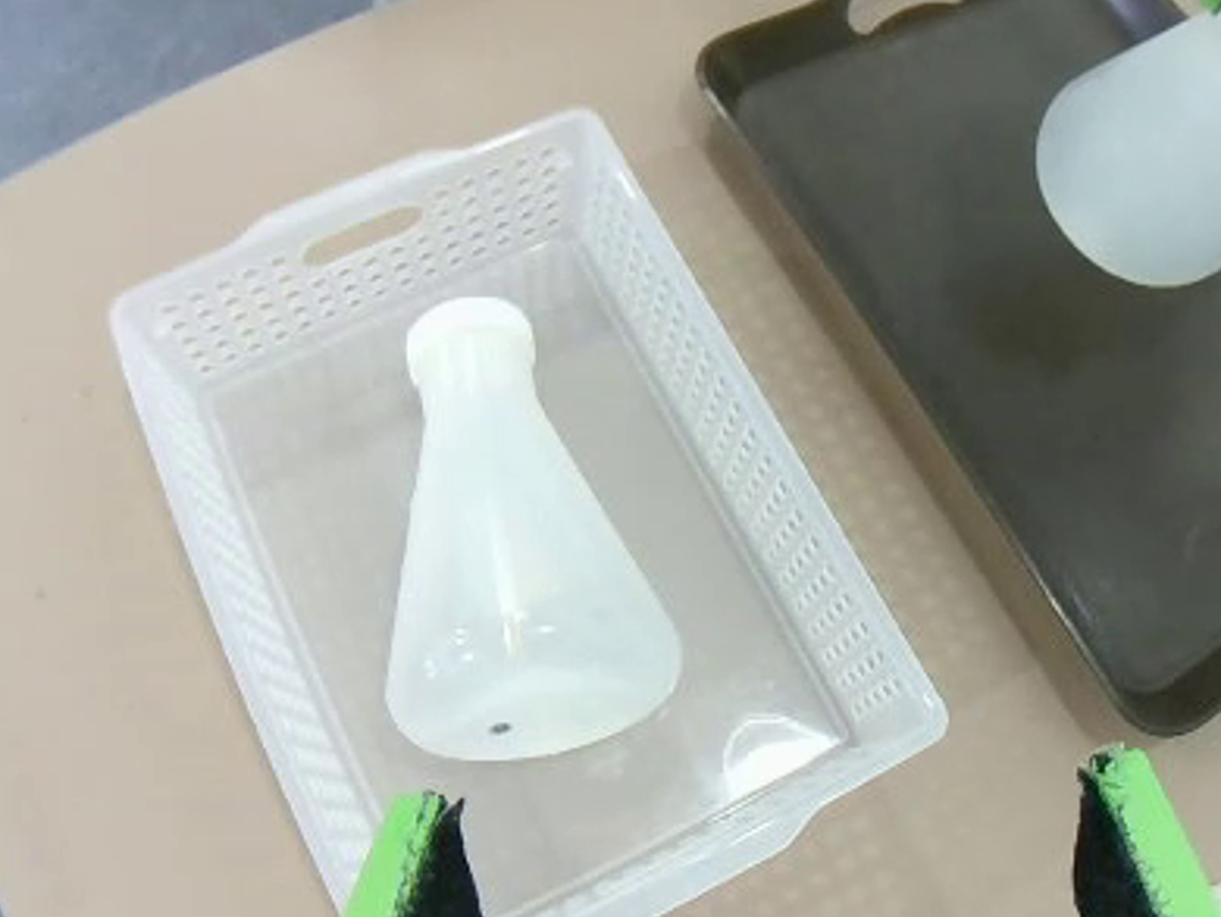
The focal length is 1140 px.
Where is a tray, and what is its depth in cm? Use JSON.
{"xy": [261, 355], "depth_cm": 46.4}
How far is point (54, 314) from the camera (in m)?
0.471
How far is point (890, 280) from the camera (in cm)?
52.2
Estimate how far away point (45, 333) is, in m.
0.467
